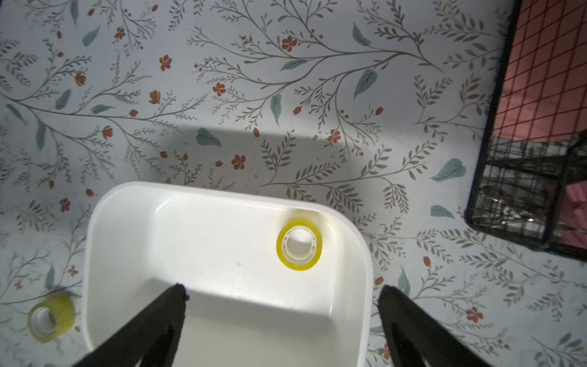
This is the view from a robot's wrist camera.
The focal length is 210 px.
TCP lateral offset to the yellow roll at (52, 315) (mm; count left as positive) = 286
the yellow roll at (52, 315) vertical misalignment, end effector frame (mm; use signs: + is up) = -162
the yellow-tinted tape roll at (296, 222) distance (gripper tips) (mm) = 111
forward reach from the gripper tips to the yellow roll at (52, 315) (mm) = 90
